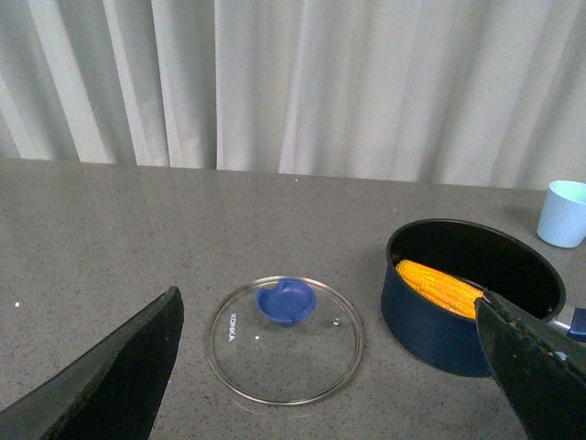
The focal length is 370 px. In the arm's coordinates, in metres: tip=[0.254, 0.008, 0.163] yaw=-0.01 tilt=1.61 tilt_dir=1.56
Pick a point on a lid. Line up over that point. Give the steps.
Lid: at (285, 338)
Spot straight below the gripper: below the image
Error right in the image: about -0.009 m
Error up in the image: about 0.207 m
Image right, in the arm's axes = (cos(yaw), sin(yaw)) = (cos(-0.01), sin(-0.01)) = (1.000, -0.010)
Image up, in the arm's axes = (-sin(yaw), cos(yaw)) = (0.010, 1.000)
Move = error right * image right + error up * image up = -0.009 * (1.000, -0.010) + 0.207 * (0.010, 1.000) = (-0.007, 0.207) m
Target = tip + move = (0.254, 0.008) + (-0.007, 0.207) = (0.247, 0.215) m
Length of the move = sqrt((-0.007)^2 + 0.207^2) = 0.207 m
Already lined up (within 0.02 m)? 0.207 >= 0.02, so no
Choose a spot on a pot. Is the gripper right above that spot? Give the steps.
Pot: at (426, 327)
Spot straight below the gripper: below the image
Error right in the image: about 0.123 m
Error up in the image: about 0.178 m
Image right, in the arm's axes = (cos(yaw), sin(yaw)) = (cos(-0.01), sin(-0.01)) = (1.000, -0.010)
Image up, in the arm's axes = (-sin(yaw), cos(yaw)) = (0.010, 1.000)
Move = error right * image right + error up * image up = 0.123 * (1.000, -0.010) + 0.178 * (0.010, 1.000) = (0.125, 0.177) m
Target = tip + move = (0.254, 0.008) + (0.125, 0.177) = (0.379, 0.185) m
Length of the move = sqrt(0.125^2 + 0.177^2) = 0.217 m
Lined up (within 0.02 m)? 0.217 >= 0.02, so no
